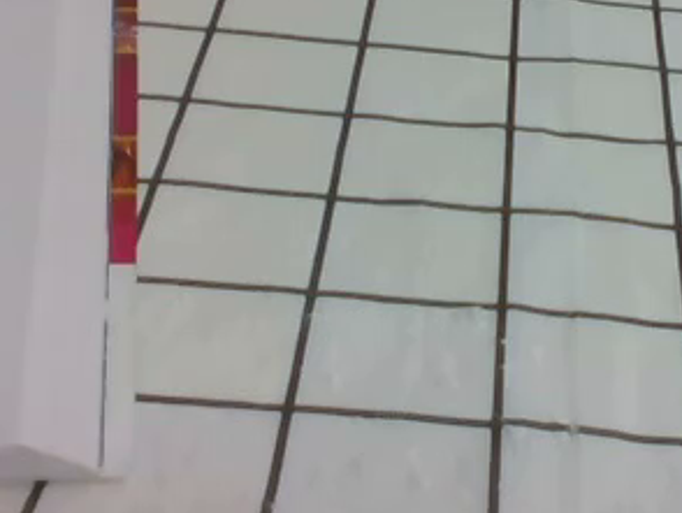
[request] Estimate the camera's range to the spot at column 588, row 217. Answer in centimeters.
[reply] 39.3 cm
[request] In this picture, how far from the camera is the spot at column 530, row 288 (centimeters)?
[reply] 37.0 cm
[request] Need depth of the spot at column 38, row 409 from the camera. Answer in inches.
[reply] 12.3 in
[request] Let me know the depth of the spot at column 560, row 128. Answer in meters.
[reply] 0.425 m
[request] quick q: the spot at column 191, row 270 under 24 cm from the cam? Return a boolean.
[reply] false
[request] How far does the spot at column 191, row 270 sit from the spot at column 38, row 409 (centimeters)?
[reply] 7.0 cm
